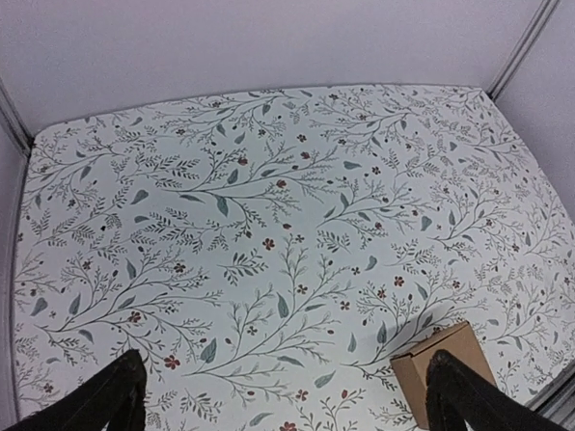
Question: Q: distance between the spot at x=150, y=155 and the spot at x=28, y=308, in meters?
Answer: 0.312 meters.

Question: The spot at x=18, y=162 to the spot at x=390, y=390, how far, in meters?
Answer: 0.732 meters.

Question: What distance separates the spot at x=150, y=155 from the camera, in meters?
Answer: 0.509 meters.

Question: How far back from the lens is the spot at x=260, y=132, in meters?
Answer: 0.564 meters.

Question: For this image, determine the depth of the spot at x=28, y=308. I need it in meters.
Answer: 0.353 meters.

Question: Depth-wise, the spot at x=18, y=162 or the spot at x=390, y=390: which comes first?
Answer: The spot at x=390, y=390.

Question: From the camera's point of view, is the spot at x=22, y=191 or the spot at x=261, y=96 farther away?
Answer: The spot at x=261, y=96.

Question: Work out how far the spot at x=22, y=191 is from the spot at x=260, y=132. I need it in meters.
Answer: 0.447 meters.

